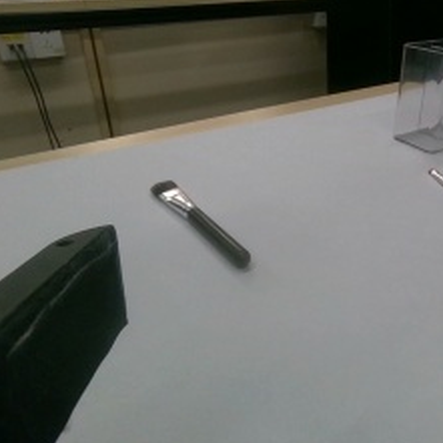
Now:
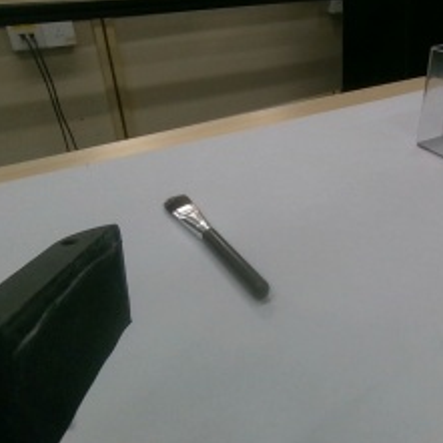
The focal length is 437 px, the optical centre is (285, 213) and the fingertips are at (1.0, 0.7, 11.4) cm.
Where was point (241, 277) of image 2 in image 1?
[223, 249]
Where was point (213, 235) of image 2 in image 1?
[198, 214]
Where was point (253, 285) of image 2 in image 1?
[235, 255]
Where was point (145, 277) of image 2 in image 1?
[131, 251]
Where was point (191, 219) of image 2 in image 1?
[177, 201]
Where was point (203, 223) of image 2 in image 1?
[189, 204]
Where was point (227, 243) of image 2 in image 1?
[211, 220]
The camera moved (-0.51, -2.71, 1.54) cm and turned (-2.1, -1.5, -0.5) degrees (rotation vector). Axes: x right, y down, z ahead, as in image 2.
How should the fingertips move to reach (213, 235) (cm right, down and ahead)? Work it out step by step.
Match in image 1: (198, 214)
Lens distortion: small
With the camera's turn undone = (198, 214) rotated by (2.1, 1.5, 0.5) degrees = (210, 197)
Shift in y = 197 - 235 = -38 px
Pixels from centre = 197 - 213 = -16 px
Depth = (focal length * move down - pixels from centre * move ahead) / shift = (437 * (-2.71) - (-16) * 1.54) / (-38) = (-1184.27 - (-24.64)) / (-38) = -1159.63 / (-38) = 30.5 cm
Right of the camera = (x - centre x) * depth / focal length = (213 - 285) * 30.5 / 437 = -5.0 cm
Down from the camera = (y - centre y) * depth / focal length = (235 - 213) * 30.5 / 437 = 1.5 cm
Offset = (right, down, depth) - fingertips = (-5.0, 1.5, 30.5) - (1.0, 0.7, 11.4) = (-6.0, 0.8, 19.1) cm
Is that point where the fingertips would close? no
